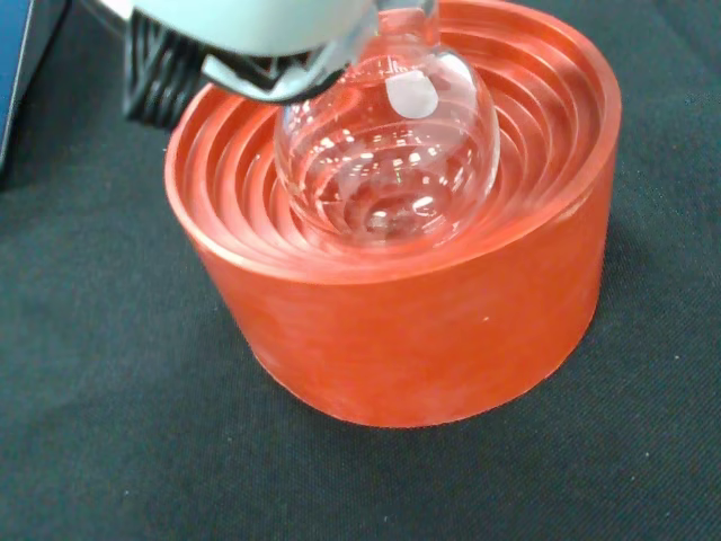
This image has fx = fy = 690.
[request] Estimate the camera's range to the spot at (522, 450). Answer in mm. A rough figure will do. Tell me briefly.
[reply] I'd say 143 mm.
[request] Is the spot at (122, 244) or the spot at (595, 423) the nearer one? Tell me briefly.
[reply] That would be the spot at (595, 423).
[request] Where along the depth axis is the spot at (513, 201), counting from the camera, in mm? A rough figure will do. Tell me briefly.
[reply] The camera is 142 mm from the spot at (513, 201).
